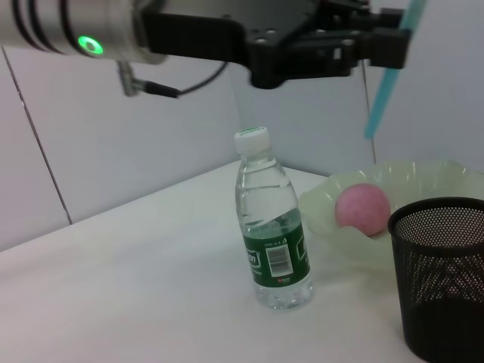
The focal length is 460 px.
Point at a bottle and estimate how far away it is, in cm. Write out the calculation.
Position in the image: (266, 198)
Opposite edges: (253, 129), (286, 309)
Apparent size = √((286 − 253)² + (309 − 129)²) = 183 px
Physical size ≈ 18.0 cm
Depth = focal length × physical size / apparent size = 460 × 18.0 / 183 = 45.2 cm
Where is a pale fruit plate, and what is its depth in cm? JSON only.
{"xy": [407, 181], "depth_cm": 58.4}
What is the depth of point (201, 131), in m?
0.949
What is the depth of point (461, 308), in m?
0.319
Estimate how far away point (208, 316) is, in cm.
47.2
